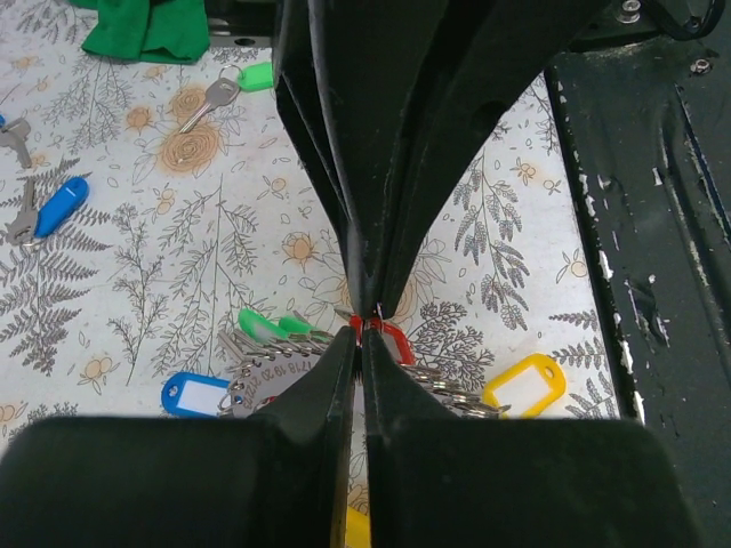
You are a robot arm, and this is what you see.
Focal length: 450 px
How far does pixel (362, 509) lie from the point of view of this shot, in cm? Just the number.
19.7
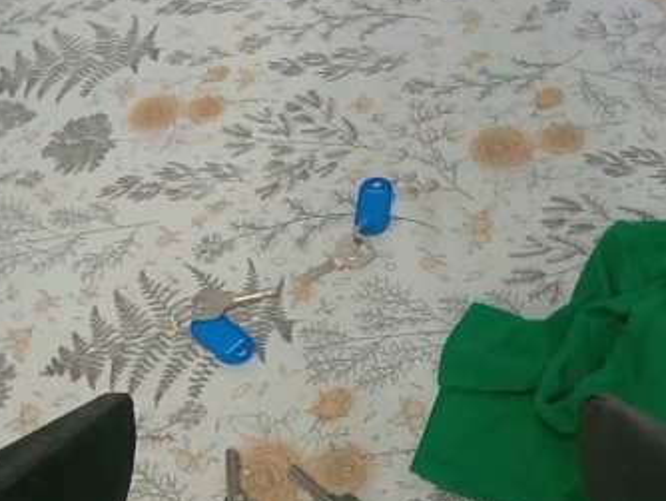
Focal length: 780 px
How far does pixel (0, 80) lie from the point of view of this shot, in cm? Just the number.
66.0
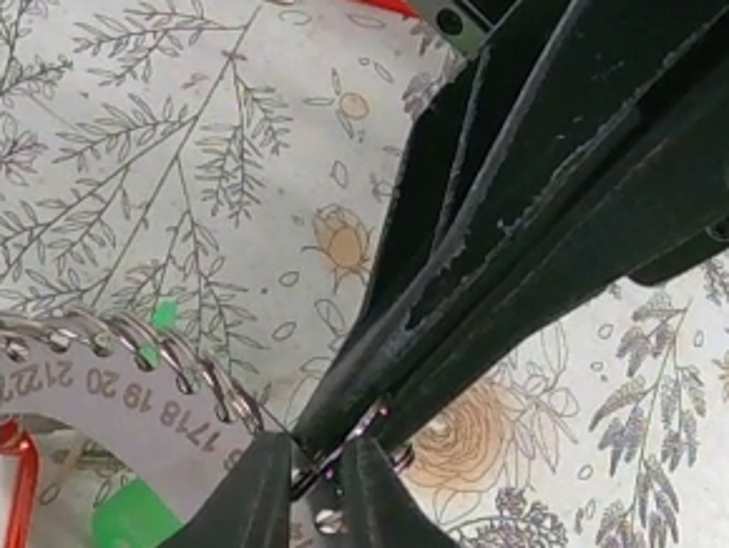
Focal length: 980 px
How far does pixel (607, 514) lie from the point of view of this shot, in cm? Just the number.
26.7
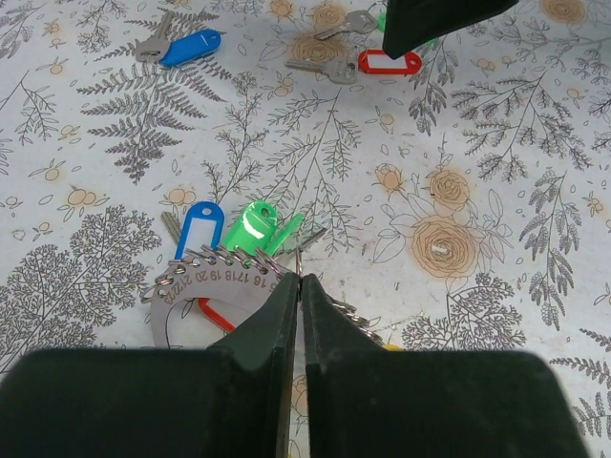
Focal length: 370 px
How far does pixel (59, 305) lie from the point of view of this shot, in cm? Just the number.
19.6
